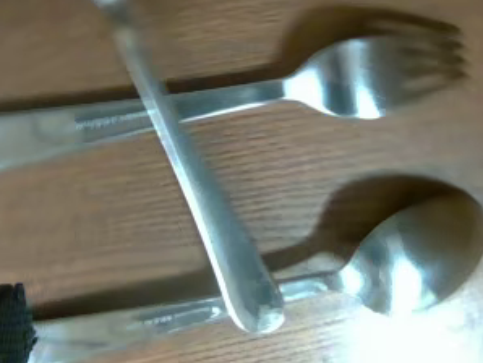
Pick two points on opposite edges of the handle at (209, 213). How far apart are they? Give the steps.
Physical size ≈ 13.1 cm
Opposite edges: (107, 9), (268, 331)
Apparent size = √((268 − 107)² + (331 − 9)²) = 360 px
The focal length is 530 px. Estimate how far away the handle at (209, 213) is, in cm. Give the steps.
Depth = focal length × physical size ÷ apparent size = 530 × 13.1 ÷ 360 = 19.3 cm
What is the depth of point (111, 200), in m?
0.184
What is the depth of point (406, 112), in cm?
19.8
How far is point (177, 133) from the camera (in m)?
0.185
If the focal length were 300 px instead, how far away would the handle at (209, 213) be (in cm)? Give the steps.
Depth = focal length × physical size ÷ apparent size = 300 × 13.1 ÷ 360 = 10.9 cm
